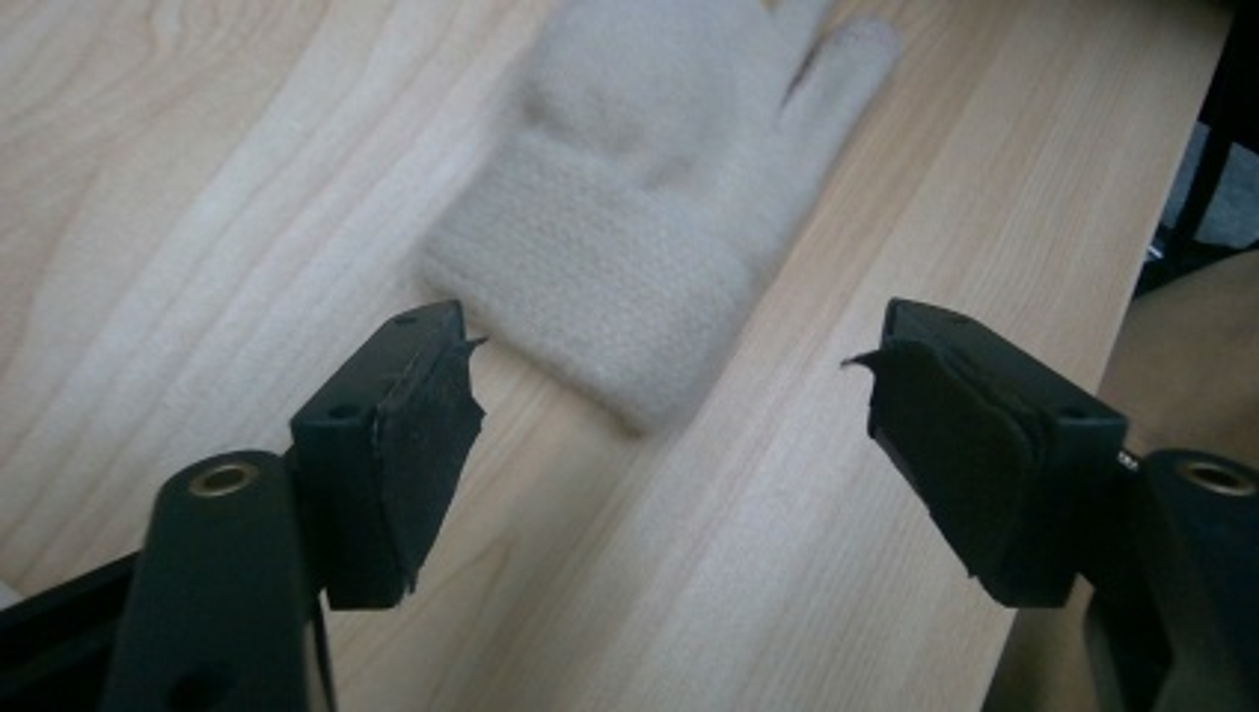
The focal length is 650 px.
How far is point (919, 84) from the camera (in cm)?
22.4
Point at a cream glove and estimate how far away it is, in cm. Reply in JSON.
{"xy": [604, 247], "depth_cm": 16.0}
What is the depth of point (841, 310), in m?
0.19
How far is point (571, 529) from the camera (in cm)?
15.6
